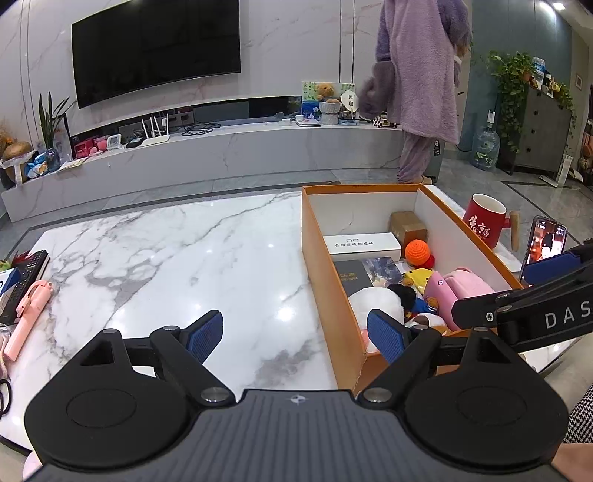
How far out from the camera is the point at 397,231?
0.405m

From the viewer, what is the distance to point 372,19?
4.528ft

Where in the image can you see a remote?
[26, 282]

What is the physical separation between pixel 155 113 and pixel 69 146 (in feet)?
2.544

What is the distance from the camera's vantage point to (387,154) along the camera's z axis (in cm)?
177.7

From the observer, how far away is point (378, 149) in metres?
1.749

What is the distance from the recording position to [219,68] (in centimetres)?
140.8

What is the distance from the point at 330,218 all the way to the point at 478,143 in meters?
2.373

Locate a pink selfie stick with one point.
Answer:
(28, 315)

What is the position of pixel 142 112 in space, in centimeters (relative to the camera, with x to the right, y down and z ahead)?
(-106.0, -92.0, 152.8)

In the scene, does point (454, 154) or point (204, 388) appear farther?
point (454, 154)

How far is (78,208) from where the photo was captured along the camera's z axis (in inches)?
59.07

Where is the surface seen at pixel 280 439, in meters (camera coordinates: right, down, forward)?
(-0.003, 0.038, 0.045)

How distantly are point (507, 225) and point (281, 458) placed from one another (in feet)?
1.785

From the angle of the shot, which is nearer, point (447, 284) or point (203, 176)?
point (447, 284)

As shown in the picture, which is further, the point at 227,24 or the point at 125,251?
the point at 227,24

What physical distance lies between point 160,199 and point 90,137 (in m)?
0.915

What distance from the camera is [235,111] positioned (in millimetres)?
1719

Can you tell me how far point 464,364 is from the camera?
0.065 meters
